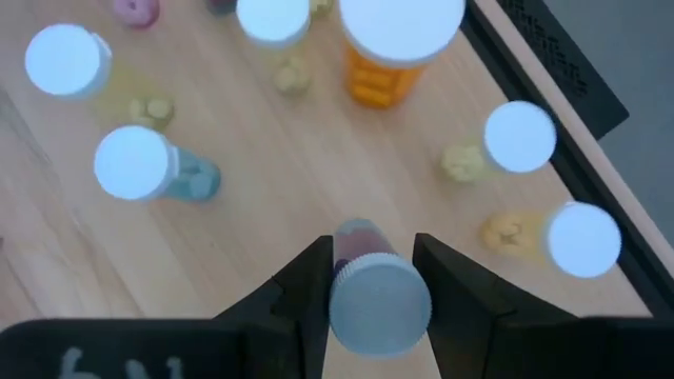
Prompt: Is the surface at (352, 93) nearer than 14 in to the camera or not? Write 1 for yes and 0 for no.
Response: 1

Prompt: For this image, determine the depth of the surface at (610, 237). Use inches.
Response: About 4.7 in from the camera.

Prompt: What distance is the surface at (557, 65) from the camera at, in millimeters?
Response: About 519 mm from the camera.

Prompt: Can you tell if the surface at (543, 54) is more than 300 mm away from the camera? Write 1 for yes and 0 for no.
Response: 1

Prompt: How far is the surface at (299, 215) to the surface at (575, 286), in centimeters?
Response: Roughly 15.3 cm in a straight line.

